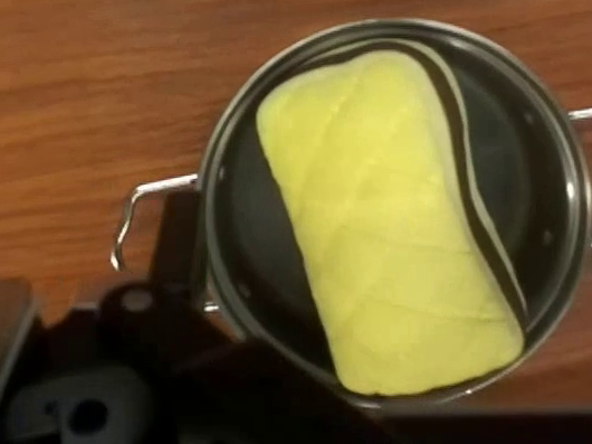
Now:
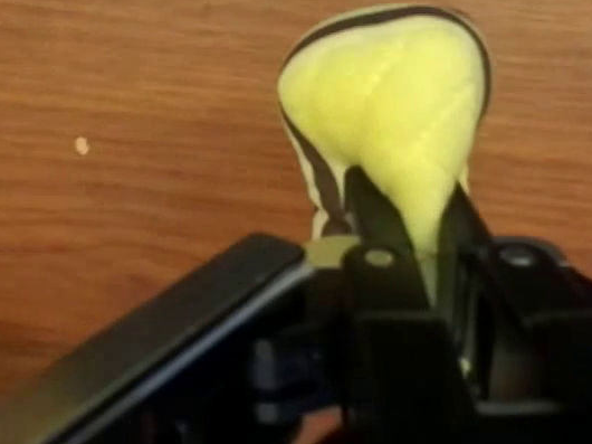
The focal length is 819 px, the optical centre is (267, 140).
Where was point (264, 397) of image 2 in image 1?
on the gripper
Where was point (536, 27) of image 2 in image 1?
out of view
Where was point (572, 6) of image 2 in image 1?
out of view
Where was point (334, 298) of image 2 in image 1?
on the gripper
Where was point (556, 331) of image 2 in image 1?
on the gripper
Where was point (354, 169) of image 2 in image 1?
moved
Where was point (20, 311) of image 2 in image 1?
out of view
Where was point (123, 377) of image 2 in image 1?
on the gripper
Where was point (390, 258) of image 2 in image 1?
on the gripper
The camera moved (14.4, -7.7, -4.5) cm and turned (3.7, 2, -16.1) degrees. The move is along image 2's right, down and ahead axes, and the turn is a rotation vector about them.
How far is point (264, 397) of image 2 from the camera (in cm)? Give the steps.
Match in image 1: it moves with the camera, so can't triangulate
Depth ~ 12.2 cm
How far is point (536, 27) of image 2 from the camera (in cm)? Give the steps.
Match in image 1: out of view, so can't triangulate
Depth ~ 25.6 cm
